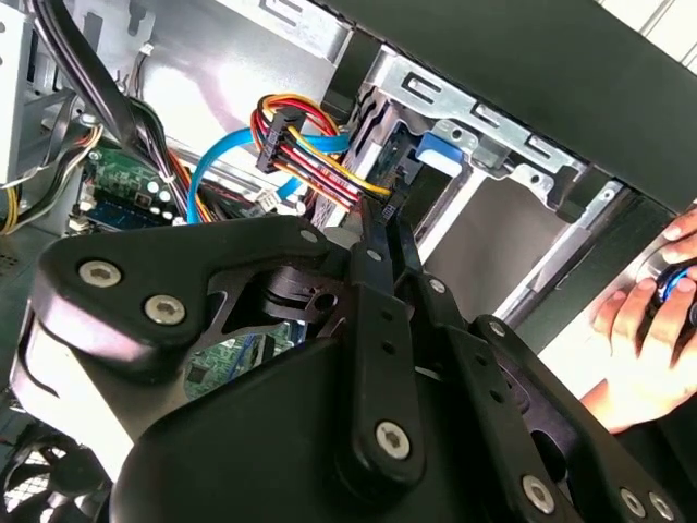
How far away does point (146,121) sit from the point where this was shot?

It's roughly 9.0 in from the lens.

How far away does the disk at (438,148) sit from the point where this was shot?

It's roughly 5.9 in from the lens.

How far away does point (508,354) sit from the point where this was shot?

It's roughly 4.3 in from the lens.

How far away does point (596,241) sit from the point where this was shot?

It's roughly 6.2 in from the lens.

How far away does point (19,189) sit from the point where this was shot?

It's roughly 11.3 in from the lens.

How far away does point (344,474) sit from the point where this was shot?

It's roughly 2.4 in from the lens.

